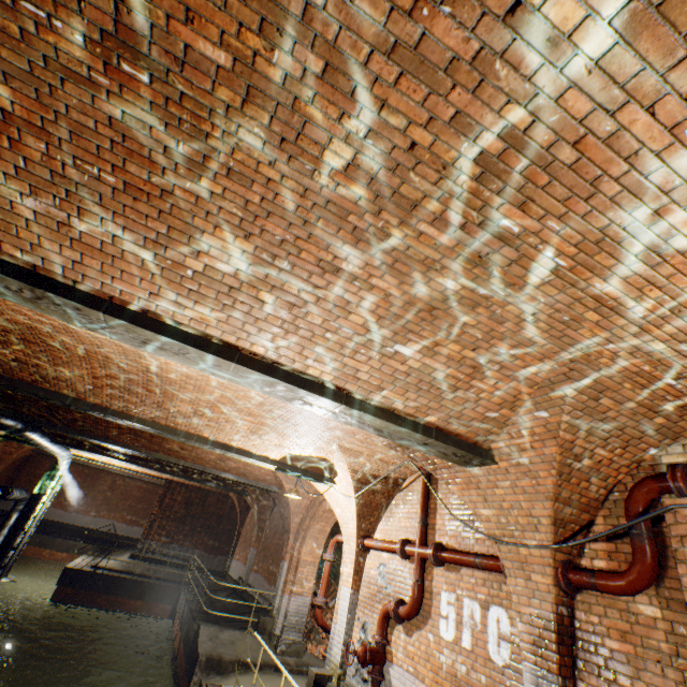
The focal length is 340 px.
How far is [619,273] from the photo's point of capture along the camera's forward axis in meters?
2.20

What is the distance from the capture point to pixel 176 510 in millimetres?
19219

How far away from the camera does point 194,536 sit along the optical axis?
62.7 ft

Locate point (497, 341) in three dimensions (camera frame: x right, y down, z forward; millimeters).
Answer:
(1360, -14, 3033)

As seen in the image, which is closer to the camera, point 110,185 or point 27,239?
point 110,185

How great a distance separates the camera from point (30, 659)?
13.5 meters

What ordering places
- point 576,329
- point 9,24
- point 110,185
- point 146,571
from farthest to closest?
point 146,571 → point 576,329 → point 110,185 → point 9,24

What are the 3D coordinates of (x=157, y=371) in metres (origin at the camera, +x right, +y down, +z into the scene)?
(-3.06, 0.47, 5.64)

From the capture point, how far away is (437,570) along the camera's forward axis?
6.07m

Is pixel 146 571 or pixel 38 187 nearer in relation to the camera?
pixel 38 187

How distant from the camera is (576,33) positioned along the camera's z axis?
1.28 meters

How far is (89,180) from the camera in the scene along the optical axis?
2.36 m

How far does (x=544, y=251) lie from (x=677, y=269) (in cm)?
77

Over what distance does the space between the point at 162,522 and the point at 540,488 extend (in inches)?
813

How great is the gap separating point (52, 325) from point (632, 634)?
7887 millimetres

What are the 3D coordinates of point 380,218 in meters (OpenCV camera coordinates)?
(0.24, -0.81, 2.22)

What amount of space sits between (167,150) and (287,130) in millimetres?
807

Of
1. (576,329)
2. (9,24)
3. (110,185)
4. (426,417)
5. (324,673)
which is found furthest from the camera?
(324,673)

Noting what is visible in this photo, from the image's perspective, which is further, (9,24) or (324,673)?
(324,673)

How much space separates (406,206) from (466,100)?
634mm

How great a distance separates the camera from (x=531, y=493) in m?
4.25

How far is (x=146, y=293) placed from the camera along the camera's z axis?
309cm

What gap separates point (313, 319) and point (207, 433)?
220 inches
